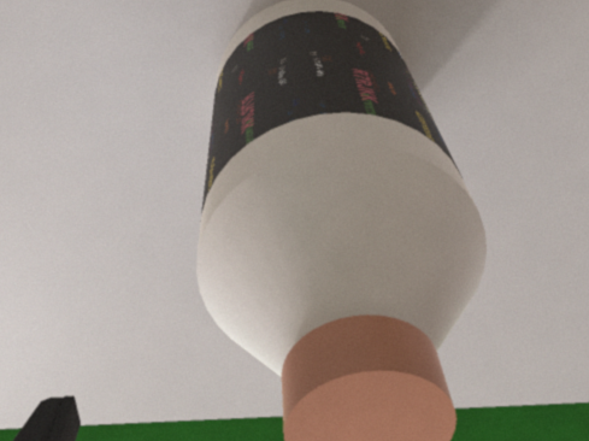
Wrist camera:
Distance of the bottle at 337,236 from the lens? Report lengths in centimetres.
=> Roughly 12.8 centimetres from the viewpoint.
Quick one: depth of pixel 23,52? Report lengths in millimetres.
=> Roughly 220 millimetres from the viewpoint.
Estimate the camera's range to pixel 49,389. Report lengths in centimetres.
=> Pixel 49,389 sits about 31.3 centimetres away.
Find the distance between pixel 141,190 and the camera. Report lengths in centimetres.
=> 25.3 centimetres, roughly.
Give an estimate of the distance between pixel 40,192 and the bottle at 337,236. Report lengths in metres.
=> 0.162 metres or so.
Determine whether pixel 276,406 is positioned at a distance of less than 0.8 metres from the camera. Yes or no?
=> Yes.
